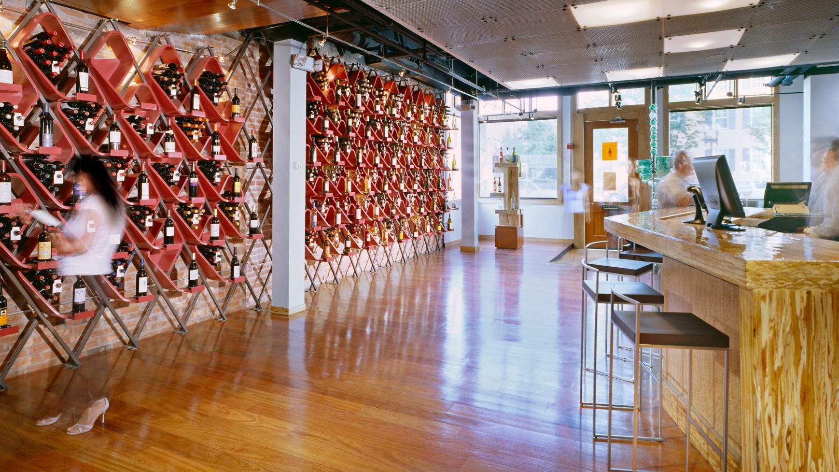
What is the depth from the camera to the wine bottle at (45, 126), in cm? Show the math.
Edges: (45, 110), (46, 147)
Actual size across the view ≈ 25.4 cm
Size in the image = √((46 - 45)² + (147 - 110)²) = 37 px
Focal length ≈ 520 px
Depth = focal length · actual size / size in the image = 520 · 25.4 / 37 = 357.0 cm
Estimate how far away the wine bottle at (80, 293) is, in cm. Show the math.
Edges: (80, 276), (78, 313)
Actual size across the view ≈ 26.4 cm
Size in the image = √((80 - 78)² + (313 - 276)²) = 37 px
Depth = focal length · actual size / size in the image = 520 · 26.4 / 37 = 371.0 cm
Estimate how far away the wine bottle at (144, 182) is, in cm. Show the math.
Edges: (143, 169), (144, 199)
Actual size across the view ≈ 24.4 cm
Size in the image = √((144 - 143)² + (199 - 169)²) = 30 px
Depth = focal length · actual size / size in the image = 520 · 24.4 / 30 = 422.9 cm
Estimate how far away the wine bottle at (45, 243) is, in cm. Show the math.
Edges: (44, 229), (44, 261)
Actual size across the view ≈ 22.0 cm
Size in the image = 261 - 229 = 32 px
Depth = focal length · actual size / size in the image = 520 · 22.0 / 32 = 357.5 cm
